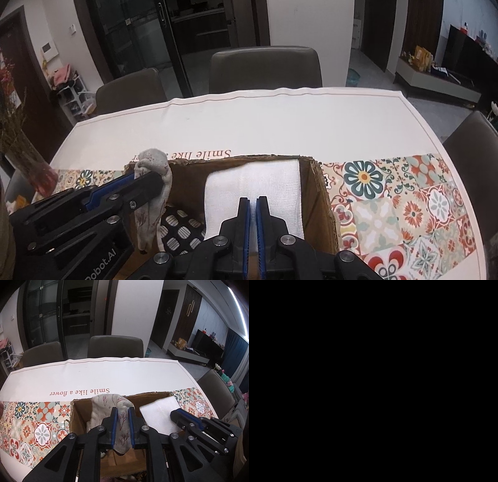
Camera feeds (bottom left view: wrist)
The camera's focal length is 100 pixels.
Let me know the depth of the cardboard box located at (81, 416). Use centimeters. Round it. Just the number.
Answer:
21
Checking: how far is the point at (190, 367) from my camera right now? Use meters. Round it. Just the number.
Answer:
2.29
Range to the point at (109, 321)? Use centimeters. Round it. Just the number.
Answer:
105
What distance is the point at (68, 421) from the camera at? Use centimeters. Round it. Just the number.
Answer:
28
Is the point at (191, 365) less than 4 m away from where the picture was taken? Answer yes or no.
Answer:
yes
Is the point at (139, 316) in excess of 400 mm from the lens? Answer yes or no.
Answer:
yes
